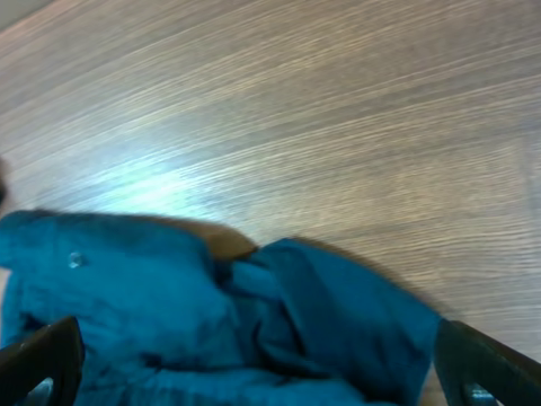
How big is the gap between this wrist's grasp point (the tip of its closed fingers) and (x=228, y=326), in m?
0.208

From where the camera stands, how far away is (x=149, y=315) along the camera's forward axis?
34.0cm

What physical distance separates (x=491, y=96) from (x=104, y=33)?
1.261 feet

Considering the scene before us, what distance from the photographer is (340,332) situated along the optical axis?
0.307 meters

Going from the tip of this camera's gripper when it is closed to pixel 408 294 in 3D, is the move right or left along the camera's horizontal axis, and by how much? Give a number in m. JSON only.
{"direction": "right", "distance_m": 0.115}

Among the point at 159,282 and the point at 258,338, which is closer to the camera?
the point at 258,338

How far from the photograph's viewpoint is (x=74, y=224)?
0.355 meters

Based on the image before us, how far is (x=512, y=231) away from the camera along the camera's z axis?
0.928 feet

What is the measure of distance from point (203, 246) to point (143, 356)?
0.411ft

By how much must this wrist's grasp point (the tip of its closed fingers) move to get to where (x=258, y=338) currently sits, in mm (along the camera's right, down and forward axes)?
(-8, 70, 187)

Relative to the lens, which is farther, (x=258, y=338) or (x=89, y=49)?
(x=89, y=49)

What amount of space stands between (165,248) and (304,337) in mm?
141

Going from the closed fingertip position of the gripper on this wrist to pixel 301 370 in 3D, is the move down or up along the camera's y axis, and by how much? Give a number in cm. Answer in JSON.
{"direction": "down", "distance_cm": 8.2}

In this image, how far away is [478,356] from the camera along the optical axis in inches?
3.05

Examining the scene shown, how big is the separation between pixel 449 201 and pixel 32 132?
455mm

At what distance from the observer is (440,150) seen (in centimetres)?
29.7

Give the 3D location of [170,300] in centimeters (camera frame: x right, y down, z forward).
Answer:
(-8.9, 8.7, 32.3)

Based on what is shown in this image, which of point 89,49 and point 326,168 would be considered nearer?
point 326,168

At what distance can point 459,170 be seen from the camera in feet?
0.961

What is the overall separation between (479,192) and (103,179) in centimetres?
36.5

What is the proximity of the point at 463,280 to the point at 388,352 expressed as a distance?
0.279ft

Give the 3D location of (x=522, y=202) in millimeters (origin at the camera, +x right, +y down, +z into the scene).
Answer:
(193, 0, 280)

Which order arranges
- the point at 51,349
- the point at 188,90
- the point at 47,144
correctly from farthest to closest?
1. the point at 47,144
2. the point at 188,90
3. the point at 51,349

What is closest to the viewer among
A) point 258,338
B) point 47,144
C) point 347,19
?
point 258,338

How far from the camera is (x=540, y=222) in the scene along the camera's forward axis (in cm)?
27.7

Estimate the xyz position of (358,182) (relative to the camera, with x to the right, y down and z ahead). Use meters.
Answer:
(0.076, -0.018, 0.316)

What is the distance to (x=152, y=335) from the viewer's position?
342 millimetres
